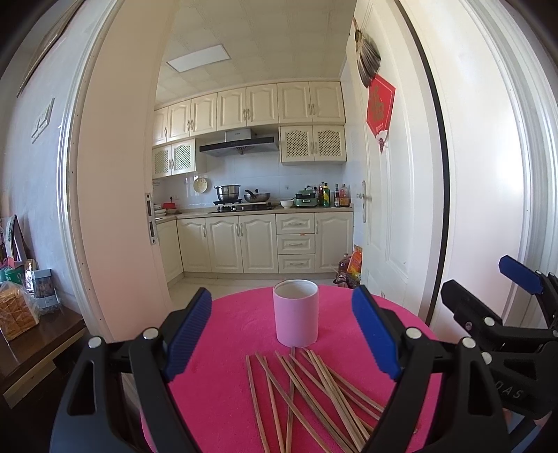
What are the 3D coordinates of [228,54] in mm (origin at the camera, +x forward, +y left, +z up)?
(1434, 483, 1656)

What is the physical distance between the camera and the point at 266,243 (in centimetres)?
232.2

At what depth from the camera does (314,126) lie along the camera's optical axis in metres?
2.23

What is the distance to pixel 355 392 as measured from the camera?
228mm

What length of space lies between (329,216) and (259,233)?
2.498ft

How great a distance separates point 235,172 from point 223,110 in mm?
837

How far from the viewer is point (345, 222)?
2182 millimetres

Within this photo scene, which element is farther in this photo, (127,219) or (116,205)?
(127,219)

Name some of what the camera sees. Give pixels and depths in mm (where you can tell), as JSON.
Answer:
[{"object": "white door", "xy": [384, 208], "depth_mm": 892}, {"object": "dark wooden side table", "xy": [34, 342]}, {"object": "pink cylindrical cup", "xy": [296, 314], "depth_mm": 337}, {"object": "bright pink cloth", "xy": [229, 383], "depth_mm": 262}]

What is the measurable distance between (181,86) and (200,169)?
114.0cm

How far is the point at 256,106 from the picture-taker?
2155mm

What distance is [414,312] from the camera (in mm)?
547

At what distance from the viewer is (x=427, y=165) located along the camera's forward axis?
470 mm

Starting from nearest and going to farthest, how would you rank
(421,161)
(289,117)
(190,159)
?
(421,161) < (289,117) < (190,159)

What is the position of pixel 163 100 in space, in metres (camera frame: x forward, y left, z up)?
(2.098, 1.537, 1.737)

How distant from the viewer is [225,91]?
2.13 m

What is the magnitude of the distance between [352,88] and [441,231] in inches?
70.27
